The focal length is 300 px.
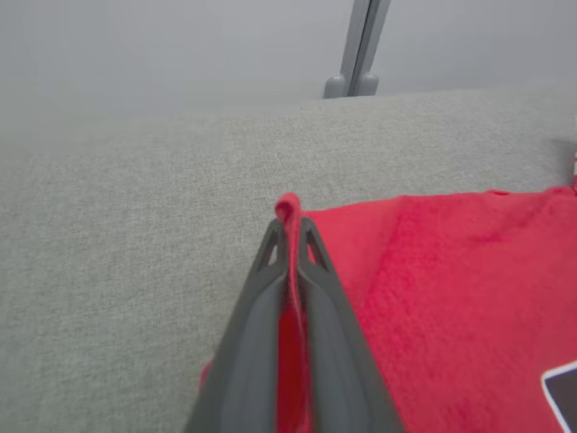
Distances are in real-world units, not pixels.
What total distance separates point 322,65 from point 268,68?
0.322ft

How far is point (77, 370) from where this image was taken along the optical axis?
12.4cm

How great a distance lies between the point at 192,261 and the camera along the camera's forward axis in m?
0.156

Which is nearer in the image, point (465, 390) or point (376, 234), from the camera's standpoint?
point (465, 390)

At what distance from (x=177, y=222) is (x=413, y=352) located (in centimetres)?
14.0

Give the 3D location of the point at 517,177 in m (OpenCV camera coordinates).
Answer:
(0.167, -0.029, 0.204)

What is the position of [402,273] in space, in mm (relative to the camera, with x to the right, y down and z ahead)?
(60, 30, 154)

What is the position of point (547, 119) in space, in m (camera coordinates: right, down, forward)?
(0.250, -0.093, 0.264)

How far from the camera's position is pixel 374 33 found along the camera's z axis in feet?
1.614

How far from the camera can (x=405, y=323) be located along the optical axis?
0.138 m

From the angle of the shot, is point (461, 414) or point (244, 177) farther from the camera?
point (244, 177)

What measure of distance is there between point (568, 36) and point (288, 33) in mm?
608

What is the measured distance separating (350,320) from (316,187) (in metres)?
0.132

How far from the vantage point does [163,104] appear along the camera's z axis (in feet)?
1.688

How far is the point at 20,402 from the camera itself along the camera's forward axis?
0.116 metres

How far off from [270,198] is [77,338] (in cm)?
11.8

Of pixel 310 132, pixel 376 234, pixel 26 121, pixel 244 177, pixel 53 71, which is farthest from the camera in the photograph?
pixel 26 121

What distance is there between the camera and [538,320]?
13.9 centimetres

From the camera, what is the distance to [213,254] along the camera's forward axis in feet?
0.522

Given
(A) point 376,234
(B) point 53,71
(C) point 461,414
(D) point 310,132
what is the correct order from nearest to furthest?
(C) point 461,414
(A) point 376,234
(D) point 310,132
(B) point 53,71

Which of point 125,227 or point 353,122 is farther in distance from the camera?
point 353,122

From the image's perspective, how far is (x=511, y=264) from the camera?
15.8 centimetres

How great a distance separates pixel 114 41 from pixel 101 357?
1.533 ft
